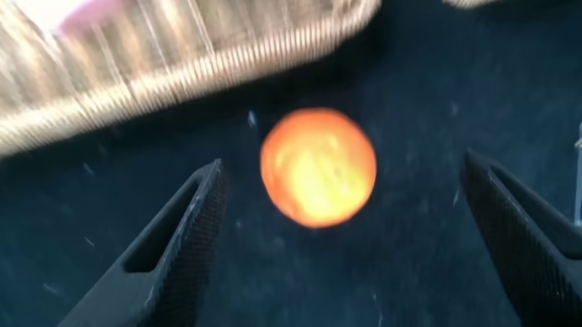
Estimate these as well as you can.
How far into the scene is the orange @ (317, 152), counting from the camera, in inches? roughly 7.0 in
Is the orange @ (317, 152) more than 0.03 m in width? yes
